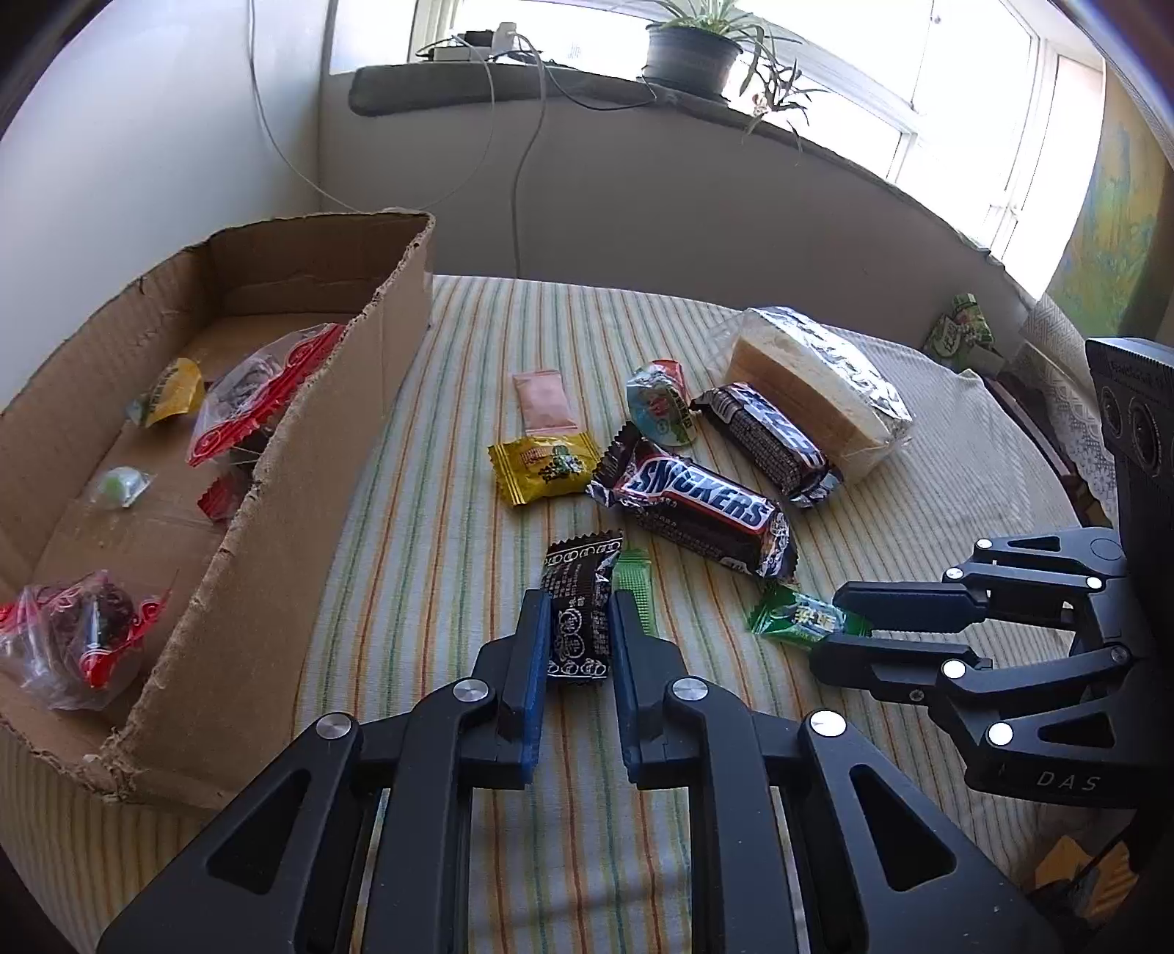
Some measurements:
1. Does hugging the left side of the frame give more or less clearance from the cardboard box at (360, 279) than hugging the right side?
Less.
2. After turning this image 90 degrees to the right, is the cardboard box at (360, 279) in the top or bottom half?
Top.
